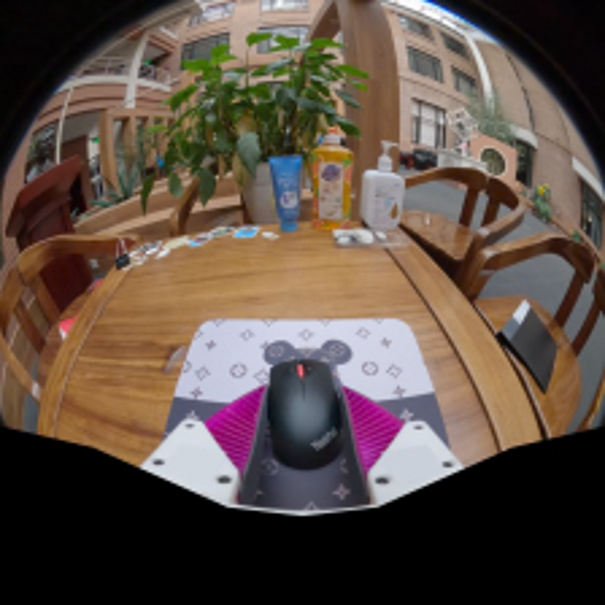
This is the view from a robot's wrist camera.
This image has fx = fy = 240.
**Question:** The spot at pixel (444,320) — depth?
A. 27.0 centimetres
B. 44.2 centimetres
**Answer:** A

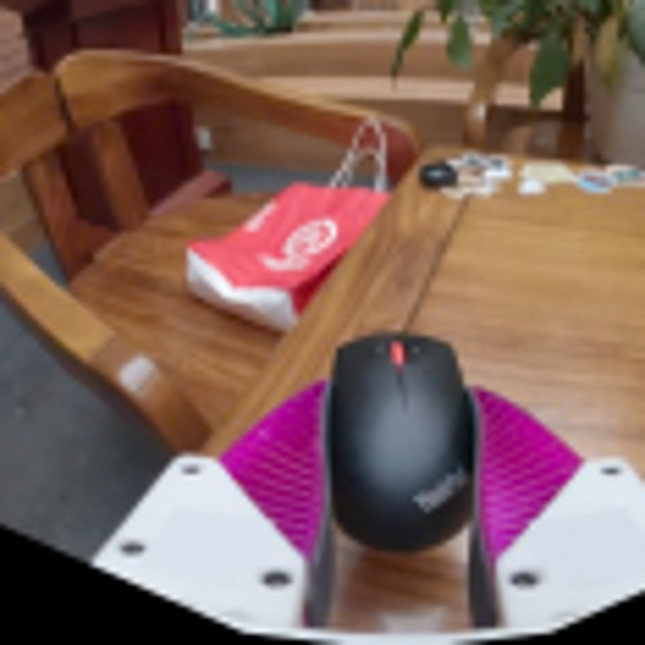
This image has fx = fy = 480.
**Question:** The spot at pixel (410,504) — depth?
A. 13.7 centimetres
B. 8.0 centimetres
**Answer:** A

